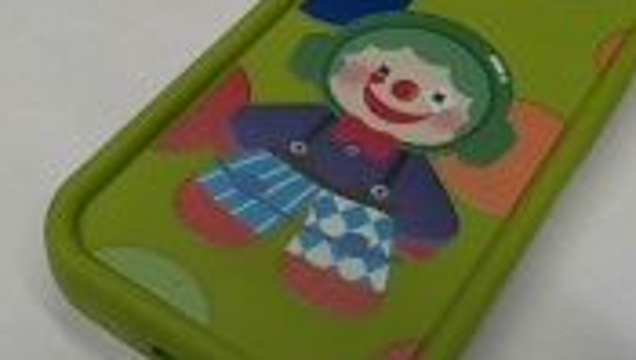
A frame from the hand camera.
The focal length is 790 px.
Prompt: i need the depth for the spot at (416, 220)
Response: 14.6 cm

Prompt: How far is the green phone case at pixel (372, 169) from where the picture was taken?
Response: 15.3 cm

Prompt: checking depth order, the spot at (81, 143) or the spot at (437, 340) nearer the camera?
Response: the spot at (437, 340)

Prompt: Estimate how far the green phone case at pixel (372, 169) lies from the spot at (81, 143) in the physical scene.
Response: 6.1 cm

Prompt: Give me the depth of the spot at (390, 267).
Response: 13.9 cm

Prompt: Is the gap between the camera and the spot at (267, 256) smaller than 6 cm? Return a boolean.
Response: false

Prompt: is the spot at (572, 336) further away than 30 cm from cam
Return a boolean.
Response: false

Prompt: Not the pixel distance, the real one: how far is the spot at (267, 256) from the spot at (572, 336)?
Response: 5.8 cm

